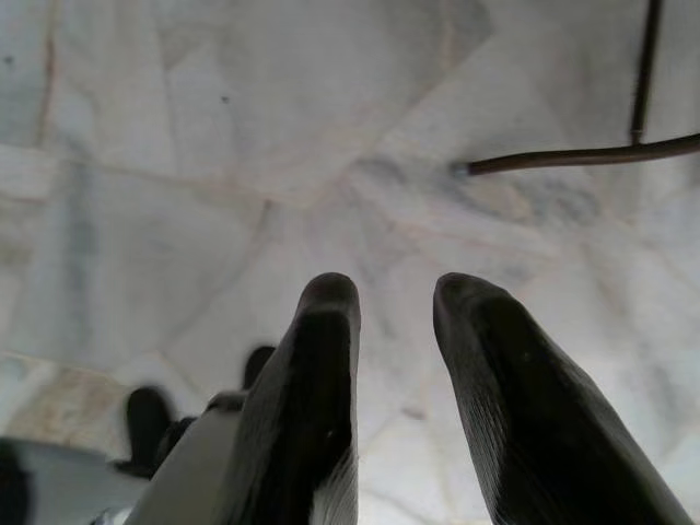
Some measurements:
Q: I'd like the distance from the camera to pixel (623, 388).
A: ~65.5 centimetres
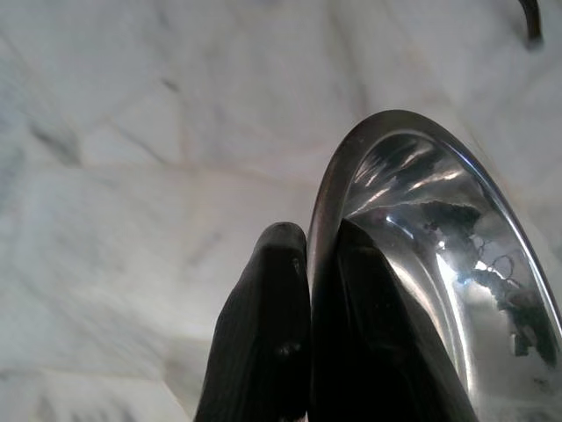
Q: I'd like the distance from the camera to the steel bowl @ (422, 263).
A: ~17.7 centimetres
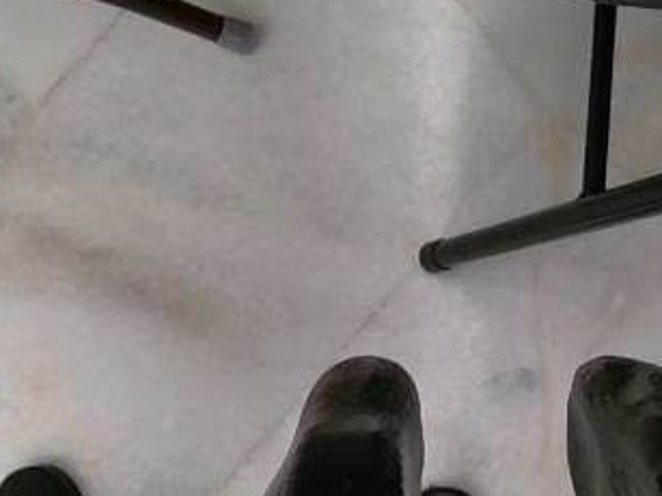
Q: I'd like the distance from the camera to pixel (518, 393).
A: ~64.5 centimetres
